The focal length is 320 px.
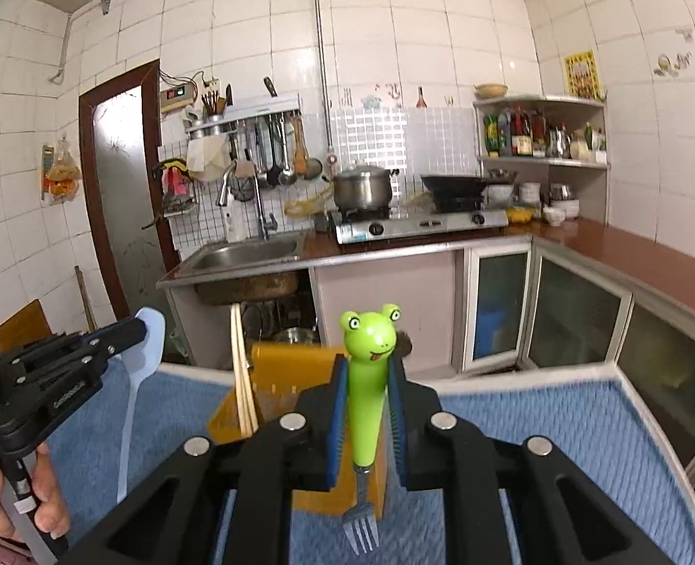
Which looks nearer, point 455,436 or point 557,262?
point 455,436

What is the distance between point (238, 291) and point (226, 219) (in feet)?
1.699

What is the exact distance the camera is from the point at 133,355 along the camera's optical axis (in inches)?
7.71

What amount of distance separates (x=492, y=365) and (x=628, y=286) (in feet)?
2.713

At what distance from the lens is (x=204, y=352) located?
4.310 ft

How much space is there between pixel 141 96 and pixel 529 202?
2289 millimetres

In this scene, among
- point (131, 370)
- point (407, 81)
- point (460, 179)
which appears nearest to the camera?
point (131, 370)

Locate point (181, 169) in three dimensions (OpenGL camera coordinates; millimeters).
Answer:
(-809, 540, -1312)

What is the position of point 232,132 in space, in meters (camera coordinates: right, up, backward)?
(-0.582, 0.741, -1.378)

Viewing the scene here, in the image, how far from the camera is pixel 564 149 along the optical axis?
1.176 metres

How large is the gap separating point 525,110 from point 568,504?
184.5cm

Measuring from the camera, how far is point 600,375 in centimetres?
37.4

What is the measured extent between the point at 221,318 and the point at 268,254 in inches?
23.04

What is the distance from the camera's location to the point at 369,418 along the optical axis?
0.121m

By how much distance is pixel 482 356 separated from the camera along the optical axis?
1.363 m

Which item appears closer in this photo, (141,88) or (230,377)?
(230,377)

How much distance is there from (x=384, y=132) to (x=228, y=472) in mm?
1680

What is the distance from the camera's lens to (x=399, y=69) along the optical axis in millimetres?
1391

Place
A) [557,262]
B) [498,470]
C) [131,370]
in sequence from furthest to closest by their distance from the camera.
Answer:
[557,262] → [131,370] → [498,470]

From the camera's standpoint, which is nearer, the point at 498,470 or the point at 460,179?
the point at 498,470

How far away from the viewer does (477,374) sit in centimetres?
138.4

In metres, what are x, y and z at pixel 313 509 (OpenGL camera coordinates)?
(-0.040, -0.242, -0.273)
